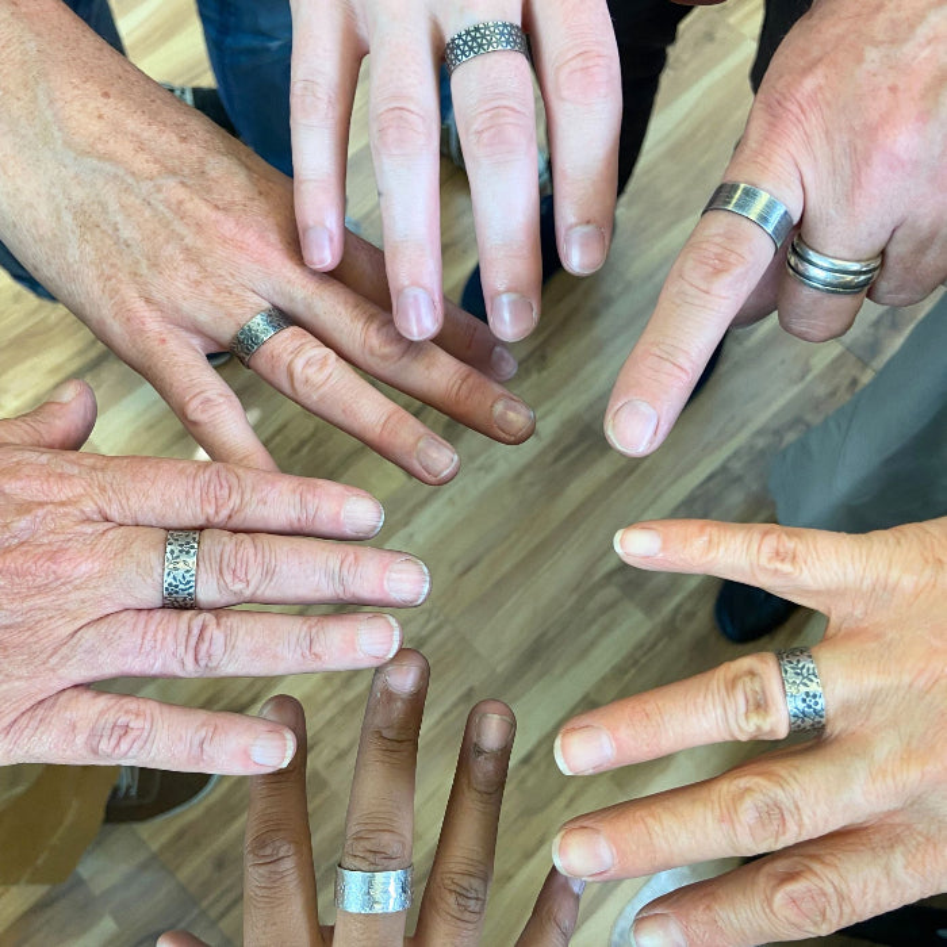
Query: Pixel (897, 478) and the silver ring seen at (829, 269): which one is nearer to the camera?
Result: the silver ring seen at (829, 269)
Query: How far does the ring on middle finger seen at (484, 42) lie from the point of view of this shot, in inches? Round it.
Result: Roughly 13 in.
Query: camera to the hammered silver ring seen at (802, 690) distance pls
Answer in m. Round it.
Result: Approximately 0.31 m.
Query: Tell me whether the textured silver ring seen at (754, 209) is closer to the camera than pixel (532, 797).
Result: Yes
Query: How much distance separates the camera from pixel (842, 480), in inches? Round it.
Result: Somewhere near 16 in.
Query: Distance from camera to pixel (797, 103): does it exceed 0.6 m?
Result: No
